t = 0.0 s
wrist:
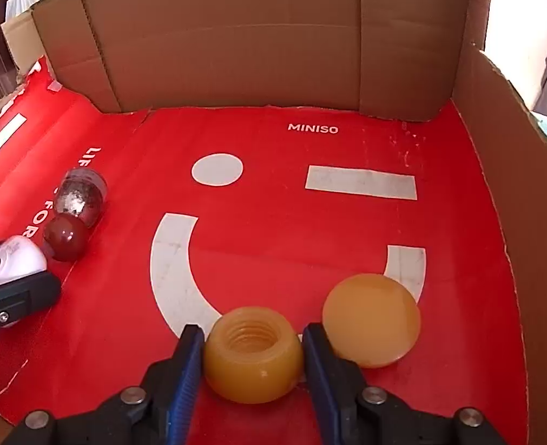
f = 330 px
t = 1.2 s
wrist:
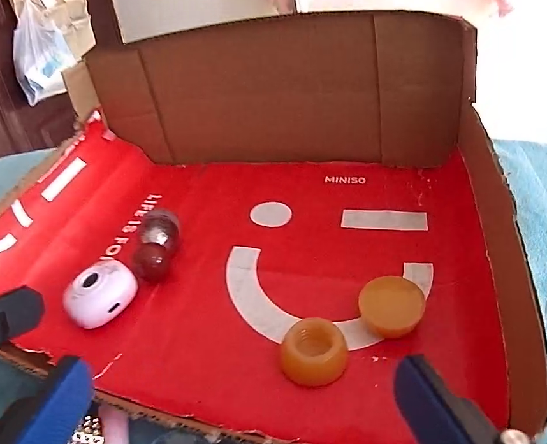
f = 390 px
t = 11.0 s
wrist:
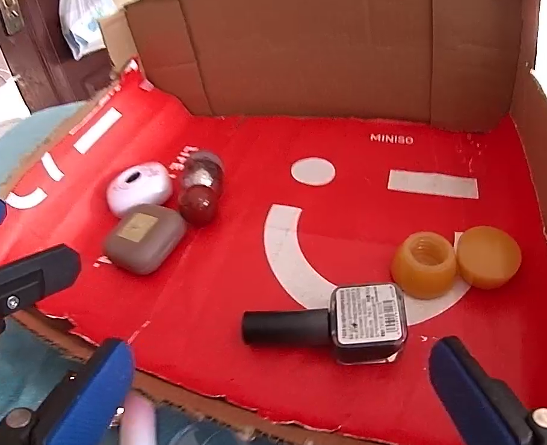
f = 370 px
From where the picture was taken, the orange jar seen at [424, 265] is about 17.4 centimeters away.
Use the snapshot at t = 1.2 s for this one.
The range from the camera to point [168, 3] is 125.7 centimeters.
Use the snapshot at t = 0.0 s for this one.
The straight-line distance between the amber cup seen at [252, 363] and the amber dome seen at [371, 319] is 4.7 centimeters.
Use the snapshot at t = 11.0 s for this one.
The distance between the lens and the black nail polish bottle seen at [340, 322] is 15.8 centimeters.
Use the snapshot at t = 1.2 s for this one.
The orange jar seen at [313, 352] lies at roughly 18.6 centimeters from the camera.
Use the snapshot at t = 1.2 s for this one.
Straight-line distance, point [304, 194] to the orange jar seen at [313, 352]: 16.5 centimeters.
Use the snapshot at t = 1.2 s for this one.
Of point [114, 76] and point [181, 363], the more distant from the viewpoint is point [114, 76].
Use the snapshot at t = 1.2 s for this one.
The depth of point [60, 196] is 32.5 centimeters.
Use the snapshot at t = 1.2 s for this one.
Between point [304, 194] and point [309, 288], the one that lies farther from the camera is point [304, 194].
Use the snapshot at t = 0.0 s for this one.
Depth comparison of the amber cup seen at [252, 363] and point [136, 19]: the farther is point [136, 19].
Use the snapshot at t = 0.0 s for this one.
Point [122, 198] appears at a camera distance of 19.3 centimeters.
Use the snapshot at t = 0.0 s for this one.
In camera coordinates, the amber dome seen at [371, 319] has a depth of 11.4 centimeters.
